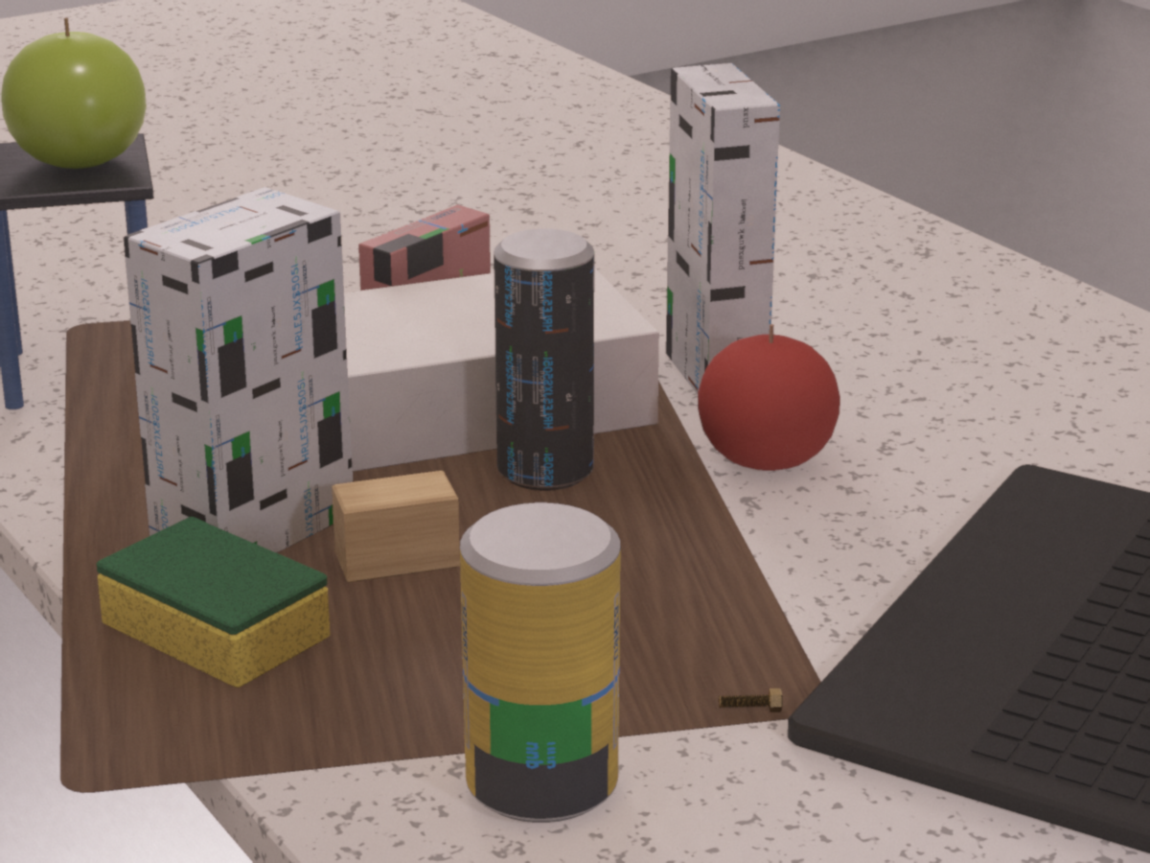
Compare the block seen at (396, 525) with the can seen at (540, 661): which one is closer to the camera? Answer: the can
Compare the box seen at (719, 214) with the bolt seen at (754, 701): which one is closer to the camera? Answer: the bolt
Compare the point at (182, 590) with the point at (239, 137): which one is closer to the camera? Answer: the point at (182, 590)
Compare the point at (499, 369) with the point at (975, 161): which one is closer to the camera? Answer: the point at (499, 369)
Compare the point at (482, 692) with the point at (288, 462): which one is closer to the camera? Answer: the point at (482, 692)
Is the point at (311, 369) less than 200 centimetres away from where the picture was taken? Write 1 for yes and 0 for no. Answer: 1
